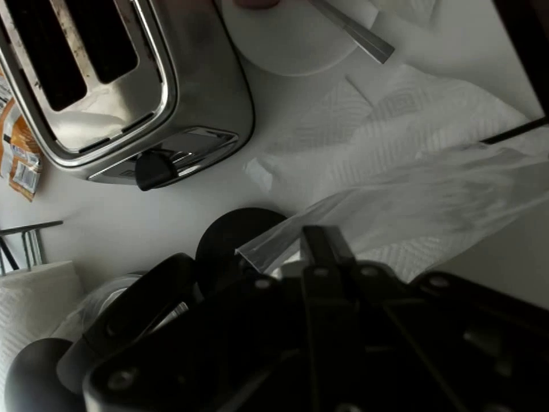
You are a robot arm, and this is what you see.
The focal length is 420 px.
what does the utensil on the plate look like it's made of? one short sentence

It looks like it's made of metal.

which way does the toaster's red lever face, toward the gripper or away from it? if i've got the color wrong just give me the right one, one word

black

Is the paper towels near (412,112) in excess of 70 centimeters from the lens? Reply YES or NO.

NO.

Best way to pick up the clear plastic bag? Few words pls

pinch a loose edge gently

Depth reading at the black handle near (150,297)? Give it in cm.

~37.9 centimeters.

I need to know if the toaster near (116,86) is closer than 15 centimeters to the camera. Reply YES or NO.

NO.

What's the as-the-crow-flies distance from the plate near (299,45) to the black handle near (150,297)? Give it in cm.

~31.1 centimeters.

